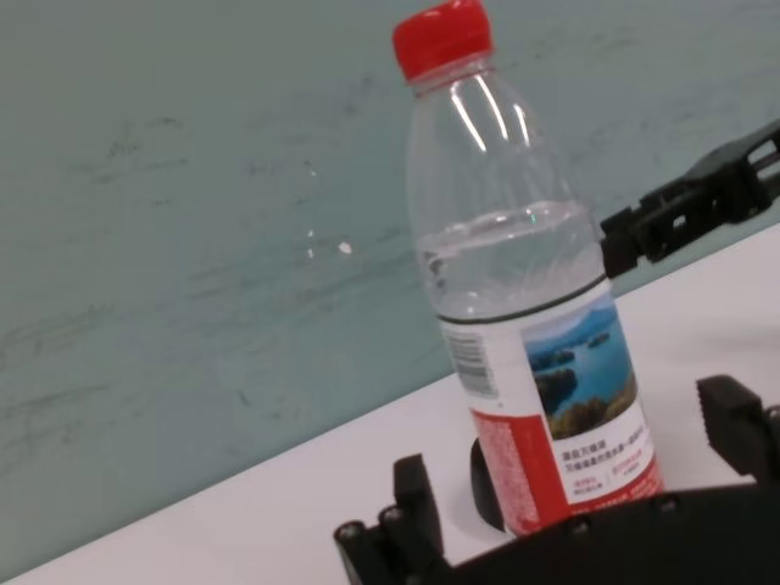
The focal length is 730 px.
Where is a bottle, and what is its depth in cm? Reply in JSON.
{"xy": [505, 234], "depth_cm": 23.4}
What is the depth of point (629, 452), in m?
0.255
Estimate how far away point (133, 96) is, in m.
0.470
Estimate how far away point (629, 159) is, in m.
0.636
